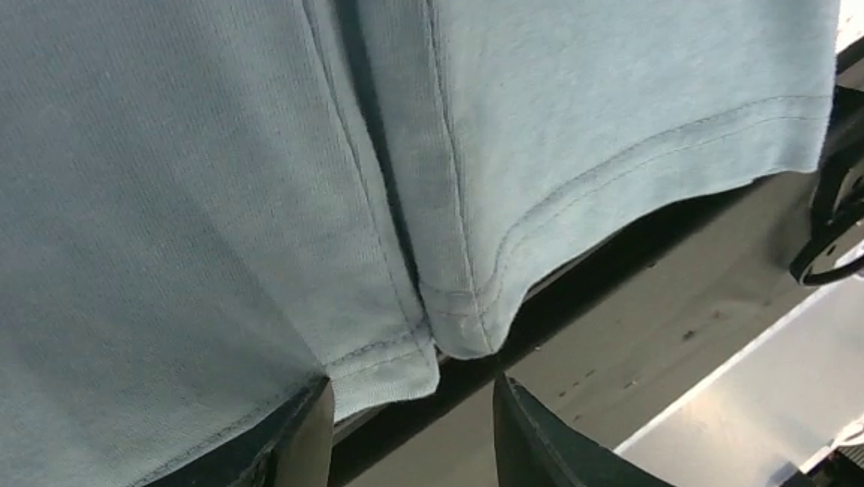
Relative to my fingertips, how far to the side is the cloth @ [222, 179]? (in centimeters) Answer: It comes to 3.4 centimeters left.
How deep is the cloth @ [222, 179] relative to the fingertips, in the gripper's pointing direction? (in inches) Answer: 0.3 inches ahead.
